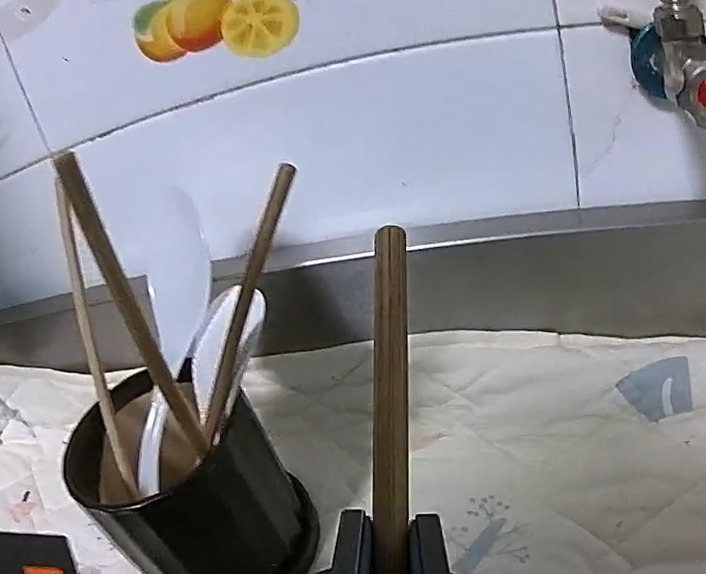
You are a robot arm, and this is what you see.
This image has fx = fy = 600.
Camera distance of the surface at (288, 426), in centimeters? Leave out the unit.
40
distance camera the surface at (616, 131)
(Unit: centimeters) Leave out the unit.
30
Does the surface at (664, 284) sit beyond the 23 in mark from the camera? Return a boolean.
False
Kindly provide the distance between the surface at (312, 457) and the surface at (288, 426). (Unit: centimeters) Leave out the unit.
4
